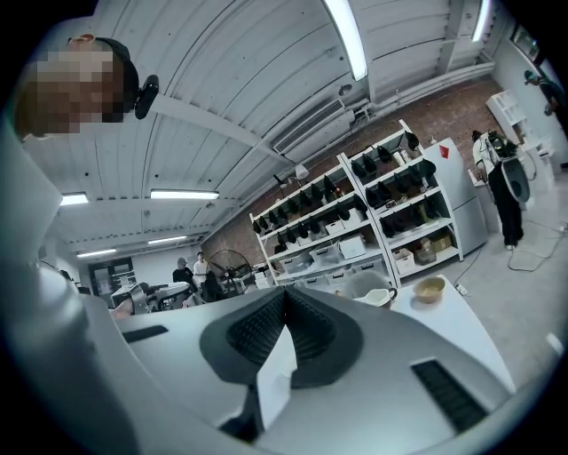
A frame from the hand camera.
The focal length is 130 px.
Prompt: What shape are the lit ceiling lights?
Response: long and narrow, like strips

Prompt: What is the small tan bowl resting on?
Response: a white table

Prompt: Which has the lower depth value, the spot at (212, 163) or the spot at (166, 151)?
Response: The spot at (166, 151)

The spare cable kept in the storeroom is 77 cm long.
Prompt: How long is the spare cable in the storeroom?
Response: 77 cm

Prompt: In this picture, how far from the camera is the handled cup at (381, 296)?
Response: 1.6 feet

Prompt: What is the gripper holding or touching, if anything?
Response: a thin, flat white piece, it seems

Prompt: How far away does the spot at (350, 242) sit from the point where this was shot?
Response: 6.5 feet

